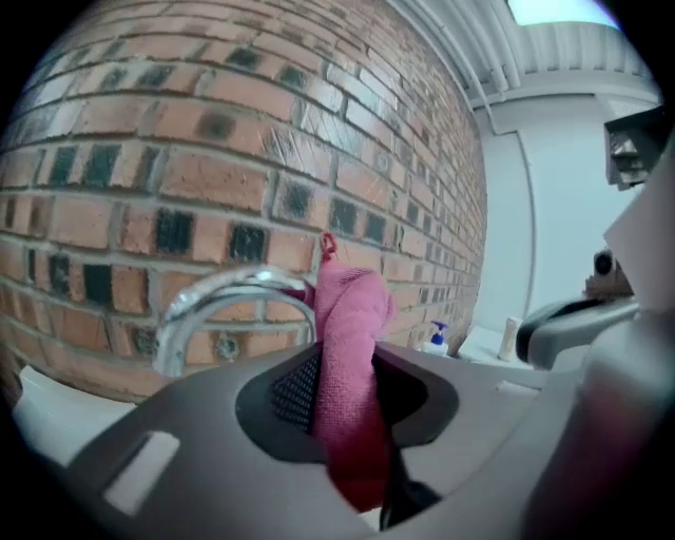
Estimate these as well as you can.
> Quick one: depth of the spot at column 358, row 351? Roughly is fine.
about 9 cm
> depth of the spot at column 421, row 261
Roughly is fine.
about 37 cm
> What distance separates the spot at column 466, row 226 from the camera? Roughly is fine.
about 59 cm
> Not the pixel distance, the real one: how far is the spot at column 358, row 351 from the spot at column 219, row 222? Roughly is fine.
about 17 cm
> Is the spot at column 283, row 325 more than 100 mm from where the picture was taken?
yes
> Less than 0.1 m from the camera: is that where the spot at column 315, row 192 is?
no
